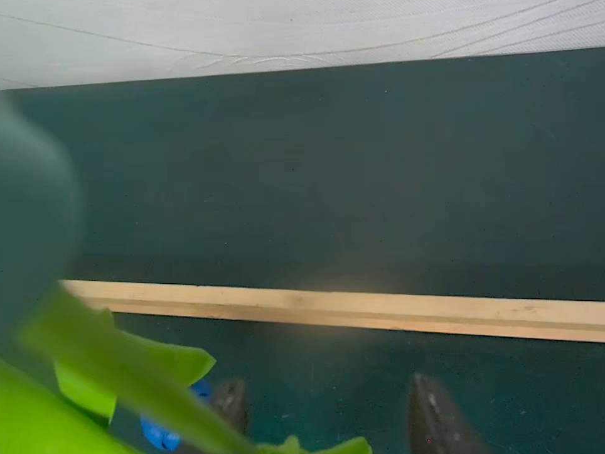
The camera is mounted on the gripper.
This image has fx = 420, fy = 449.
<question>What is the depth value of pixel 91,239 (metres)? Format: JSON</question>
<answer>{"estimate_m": 0.429}</answer>
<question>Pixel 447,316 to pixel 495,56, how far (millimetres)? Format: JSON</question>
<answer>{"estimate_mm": 270}</answer>
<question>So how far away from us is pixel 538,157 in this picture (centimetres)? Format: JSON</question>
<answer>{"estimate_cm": 34.5}</answer>
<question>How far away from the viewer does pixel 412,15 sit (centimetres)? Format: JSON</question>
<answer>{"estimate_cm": 40.1}</answer>
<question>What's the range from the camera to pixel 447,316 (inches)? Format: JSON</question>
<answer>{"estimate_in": 10.7}</answer>
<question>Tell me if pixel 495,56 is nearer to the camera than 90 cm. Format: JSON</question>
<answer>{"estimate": true}</answer>
